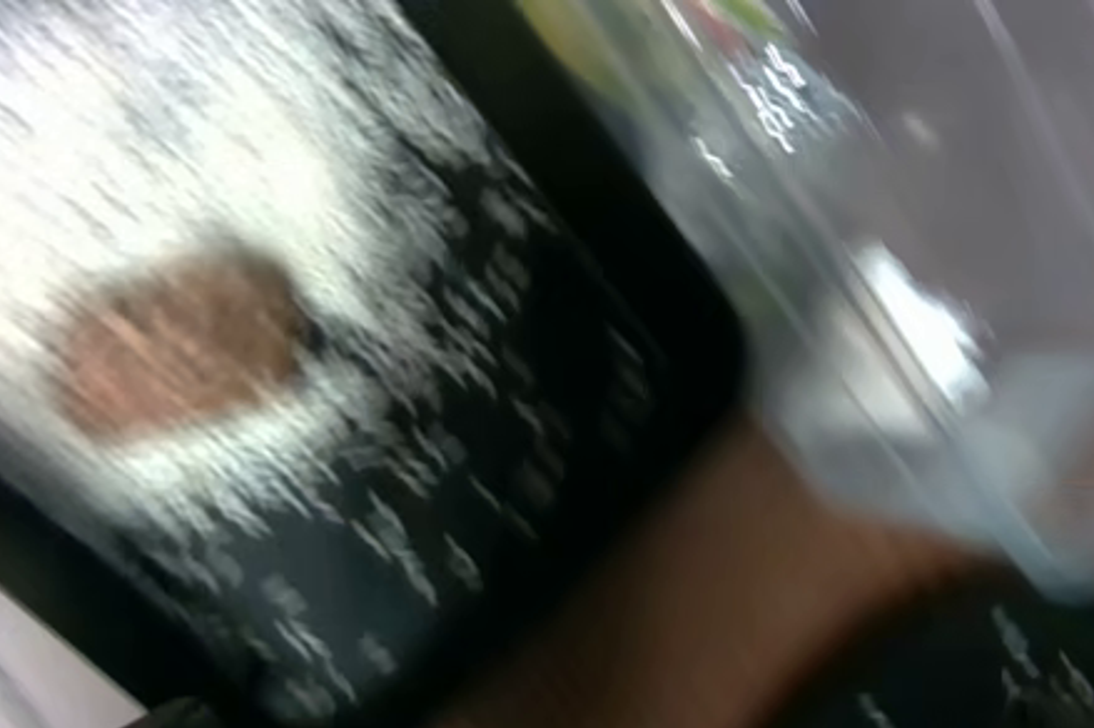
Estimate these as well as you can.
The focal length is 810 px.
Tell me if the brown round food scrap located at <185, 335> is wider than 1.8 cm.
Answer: yes
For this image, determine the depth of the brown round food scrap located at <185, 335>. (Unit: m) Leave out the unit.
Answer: 0.221
